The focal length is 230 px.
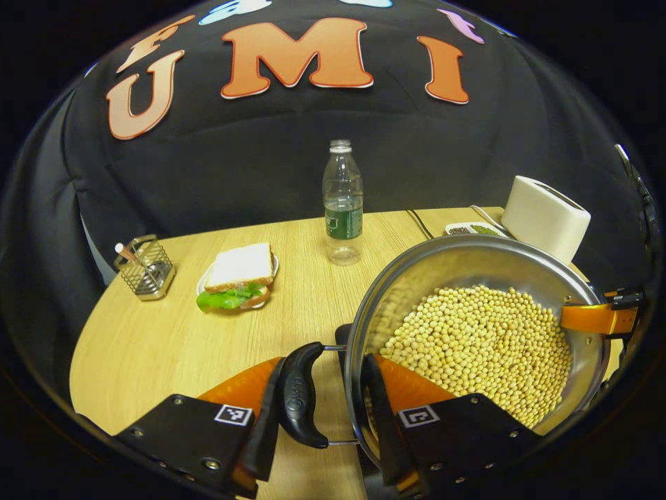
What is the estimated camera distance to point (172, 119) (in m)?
0.34

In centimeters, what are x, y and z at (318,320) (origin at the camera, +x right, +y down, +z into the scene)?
(-1.9, 10.7, 27.9)

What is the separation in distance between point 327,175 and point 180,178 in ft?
1.48

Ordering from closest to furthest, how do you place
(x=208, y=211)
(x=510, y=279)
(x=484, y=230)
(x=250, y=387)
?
(x=250, y=387) → (x=510, y=279) → (x=484, y=230) → (x=208, y=211)

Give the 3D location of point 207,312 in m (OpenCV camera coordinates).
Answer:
(-0.190, 0.108, 0.284)

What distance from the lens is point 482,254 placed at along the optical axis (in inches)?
7.69

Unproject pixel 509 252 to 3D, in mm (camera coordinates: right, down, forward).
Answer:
(195, 2, 184)

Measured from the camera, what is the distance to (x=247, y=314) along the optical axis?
0.28m

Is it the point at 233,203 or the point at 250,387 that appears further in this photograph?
the point at 233,203

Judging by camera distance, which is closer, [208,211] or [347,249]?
[347,249]

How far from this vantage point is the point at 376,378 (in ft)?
0.32

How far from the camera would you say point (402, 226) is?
48.0cm

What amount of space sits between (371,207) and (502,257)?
391 millimetres

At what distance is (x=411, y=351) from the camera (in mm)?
165

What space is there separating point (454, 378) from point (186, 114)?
28.07 inches

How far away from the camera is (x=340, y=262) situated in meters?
0.36

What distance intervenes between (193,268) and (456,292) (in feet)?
1.45

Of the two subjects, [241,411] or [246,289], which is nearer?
[241,411]

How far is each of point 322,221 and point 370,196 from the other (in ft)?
0.47

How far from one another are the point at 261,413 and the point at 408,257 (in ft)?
0.53

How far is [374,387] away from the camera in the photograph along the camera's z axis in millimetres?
91

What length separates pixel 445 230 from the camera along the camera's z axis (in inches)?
18.16

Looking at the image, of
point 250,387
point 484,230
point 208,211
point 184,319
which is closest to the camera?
point 250,387
